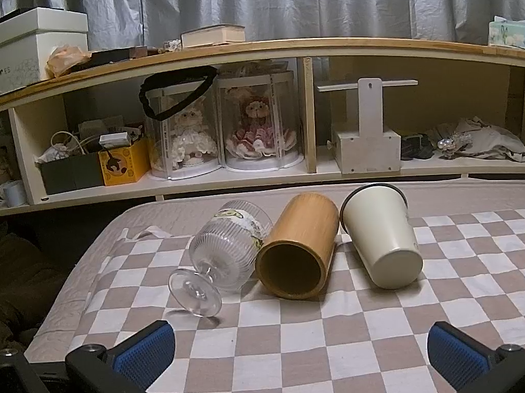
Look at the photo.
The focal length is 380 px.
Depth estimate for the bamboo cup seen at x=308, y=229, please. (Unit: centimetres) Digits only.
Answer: 38.2
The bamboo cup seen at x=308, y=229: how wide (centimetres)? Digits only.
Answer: 6.4
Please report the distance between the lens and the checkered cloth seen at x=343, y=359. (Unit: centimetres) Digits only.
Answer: 31.1
